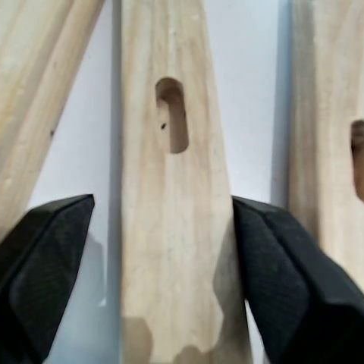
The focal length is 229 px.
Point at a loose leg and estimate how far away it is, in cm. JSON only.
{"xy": [168, 304], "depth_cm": 7.6}
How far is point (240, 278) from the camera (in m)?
0.08
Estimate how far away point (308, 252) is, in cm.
5.8
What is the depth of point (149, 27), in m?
0.11
